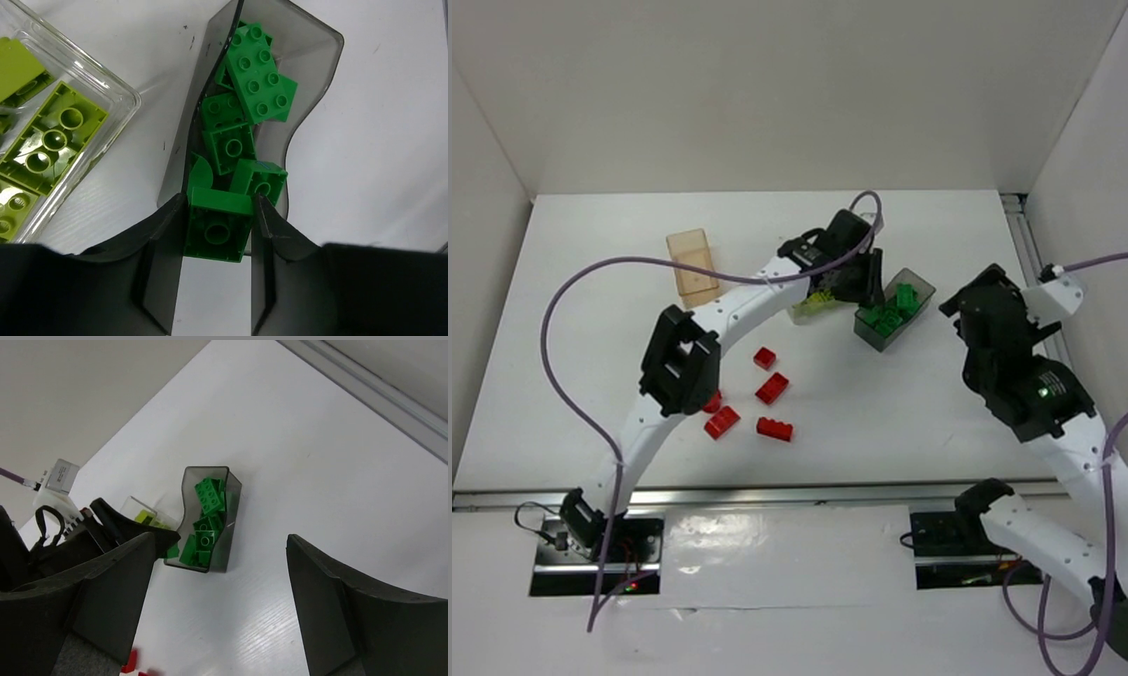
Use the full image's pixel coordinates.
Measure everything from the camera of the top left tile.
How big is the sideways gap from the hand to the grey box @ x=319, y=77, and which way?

It's 2.8 inches right.

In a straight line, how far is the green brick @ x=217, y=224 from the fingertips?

I estimate 0.8 inches.

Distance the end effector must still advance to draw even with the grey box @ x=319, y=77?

3.6 inches or so.

